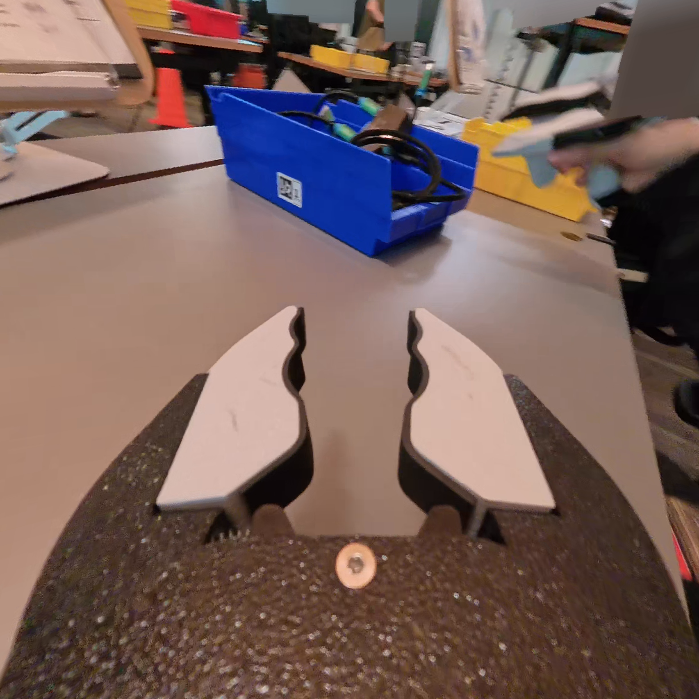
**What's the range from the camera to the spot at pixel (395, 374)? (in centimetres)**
24

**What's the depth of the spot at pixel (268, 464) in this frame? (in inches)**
3

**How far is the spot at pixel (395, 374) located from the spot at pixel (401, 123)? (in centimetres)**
38

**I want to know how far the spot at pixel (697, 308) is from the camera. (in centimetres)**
33

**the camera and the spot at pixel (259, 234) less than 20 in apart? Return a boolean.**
true

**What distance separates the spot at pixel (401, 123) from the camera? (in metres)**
0.44

